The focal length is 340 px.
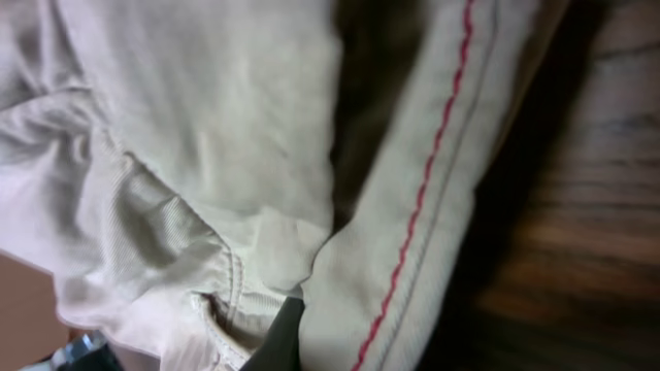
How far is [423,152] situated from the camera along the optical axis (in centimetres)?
6.7

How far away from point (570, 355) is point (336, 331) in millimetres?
45

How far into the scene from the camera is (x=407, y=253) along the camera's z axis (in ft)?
0.229

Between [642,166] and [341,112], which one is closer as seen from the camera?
[642,166]

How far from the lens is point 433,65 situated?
0.210ft

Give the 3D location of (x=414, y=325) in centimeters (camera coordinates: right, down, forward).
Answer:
(1.8, 2.9, 6.8)

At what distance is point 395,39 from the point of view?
7.0cm

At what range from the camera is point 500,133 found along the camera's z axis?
6.0cm

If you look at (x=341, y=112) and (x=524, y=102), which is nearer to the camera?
(x=524, y=102)

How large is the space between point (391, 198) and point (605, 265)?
0.038 m

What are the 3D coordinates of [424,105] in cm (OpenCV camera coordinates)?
(1.9, -1.6, 6.6)

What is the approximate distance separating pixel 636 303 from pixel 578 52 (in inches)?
1.64

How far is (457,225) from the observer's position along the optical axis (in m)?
0.065

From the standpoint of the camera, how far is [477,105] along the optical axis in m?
0.061

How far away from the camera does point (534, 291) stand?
6.5 cm

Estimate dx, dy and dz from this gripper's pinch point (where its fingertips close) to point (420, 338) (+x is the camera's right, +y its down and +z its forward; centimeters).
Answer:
(1.9, -0.3, -2.6)

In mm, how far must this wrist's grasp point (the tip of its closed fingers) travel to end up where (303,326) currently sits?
27

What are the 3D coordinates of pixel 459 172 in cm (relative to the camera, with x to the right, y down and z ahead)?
(2.6, -0.2, 6.4)

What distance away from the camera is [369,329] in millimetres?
67

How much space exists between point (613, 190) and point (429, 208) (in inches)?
1.14

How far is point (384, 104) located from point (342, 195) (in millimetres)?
27
